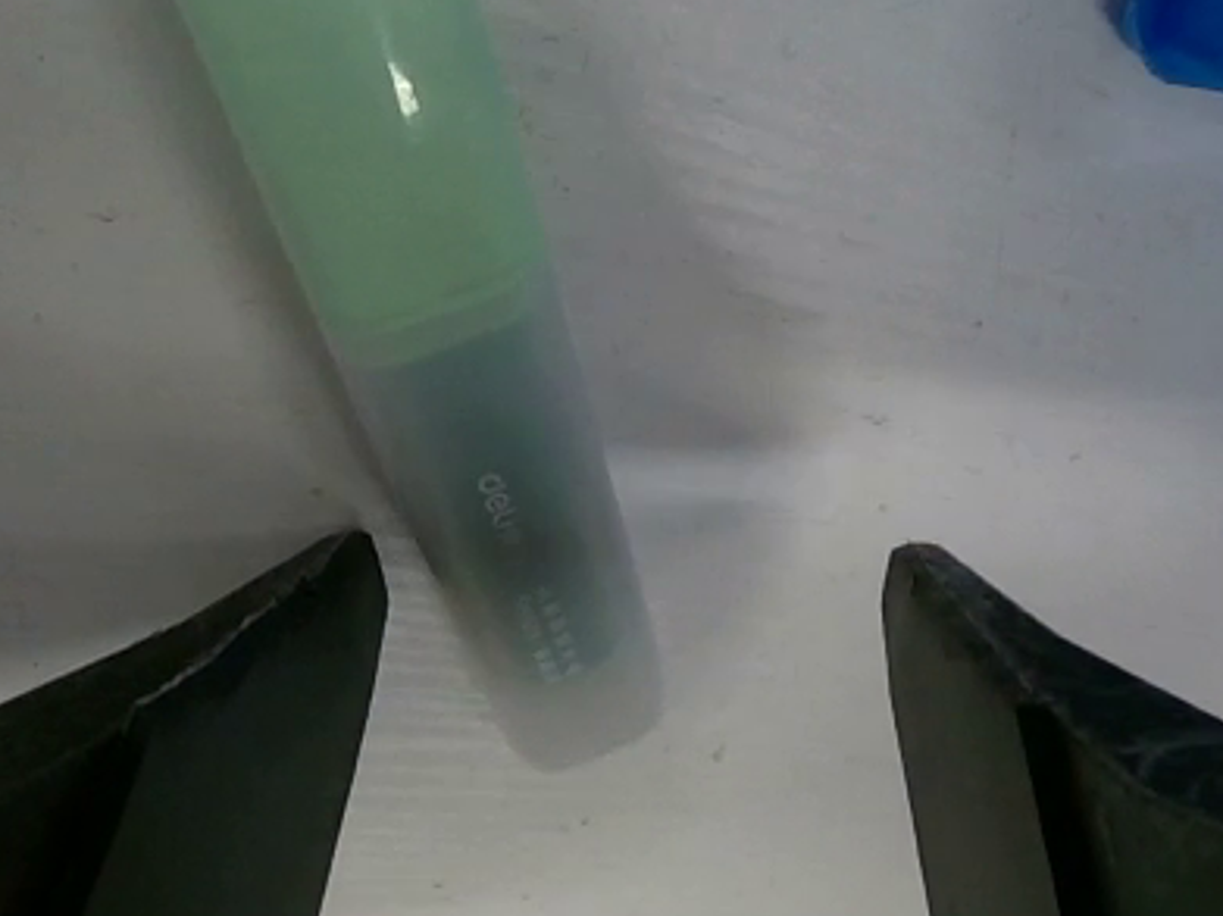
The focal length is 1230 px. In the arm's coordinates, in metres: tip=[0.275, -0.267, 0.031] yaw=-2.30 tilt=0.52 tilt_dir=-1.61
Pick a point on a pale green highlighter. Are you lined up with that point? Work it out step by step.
Pale green highlighter: at (405, 261)
Going straight down, the gripper lands at: (605, 528)
Error right in the picture ≈ -0.022 m
Error up in the picture ≈ 0.045 m
Picture right, in the arm's axes = (cos(yaw), sin(yaw)) = (cos(-2.30), sin(-2.30)) = (-0.666, -0.746)
Picture up, in the arm's axes = (-sin(yaw), cos(yaw)) = (0.746, -0.666)
Move = error right × picture right + error up × picture up = -0.022 × (-0.666, -0.746) + 0.045 × (0.746, -0.666) = (0.048, -0.014) m
New position = tip + move = (0.275, -0.267) + (0.048, -0.014) = (0.323, -0.281) m
Distance to move = √(0.048² + (-0.014)²) = 0.050 m
Lined up (within 0.02 m)? 0.050 ≥ 0.02, so no
